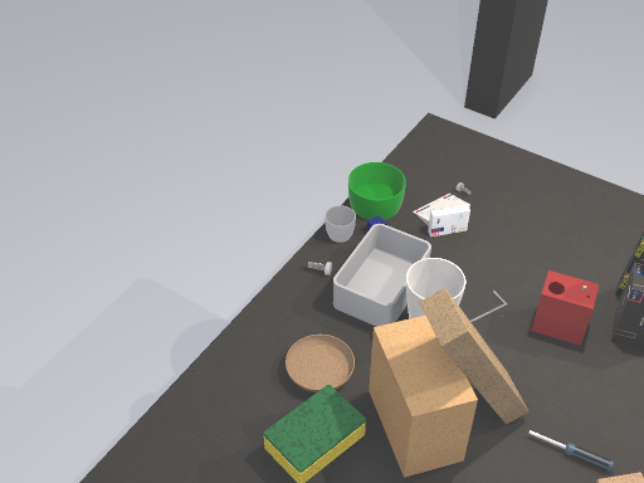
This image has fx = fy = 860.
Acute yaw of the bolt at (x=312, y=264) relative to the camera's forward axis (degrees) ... 75
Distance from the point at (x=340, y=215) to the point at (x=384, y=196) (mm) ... 92
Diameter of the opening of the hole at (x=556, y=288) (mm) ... 22
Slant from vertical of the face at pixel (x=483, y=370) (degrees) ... 0
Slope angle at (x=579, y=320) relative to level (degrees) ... 90
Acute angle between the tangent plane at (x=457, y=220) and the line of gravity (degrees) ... 0
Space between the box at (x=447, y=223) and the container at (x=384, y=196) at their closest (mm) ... 55
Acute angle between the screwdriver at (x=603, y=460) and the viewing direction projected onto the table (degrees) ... 62
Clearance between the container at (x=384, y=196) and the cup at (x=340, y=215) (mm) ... 23
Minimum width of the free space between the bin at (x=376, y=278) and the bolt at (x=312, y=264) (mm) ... 27
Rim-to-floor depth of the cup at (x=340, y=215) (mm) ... 33
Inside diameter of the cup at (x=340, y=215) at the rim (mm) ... 43
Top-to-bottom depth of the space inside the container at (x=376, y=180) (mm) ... 40
